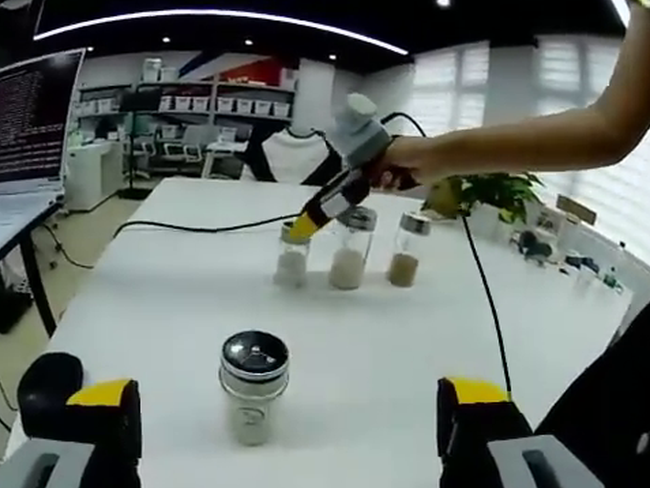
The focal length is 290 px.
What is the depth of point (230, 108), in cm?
435.6
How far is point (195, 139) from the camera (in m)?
3.93
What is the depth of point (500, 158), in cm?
23.7
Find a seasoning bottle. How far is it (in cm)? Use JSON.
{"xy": [410, 243], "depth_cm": 44.9}
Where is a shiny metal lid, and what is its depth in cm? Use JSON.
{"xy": [252, 355], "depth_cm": 17.1}
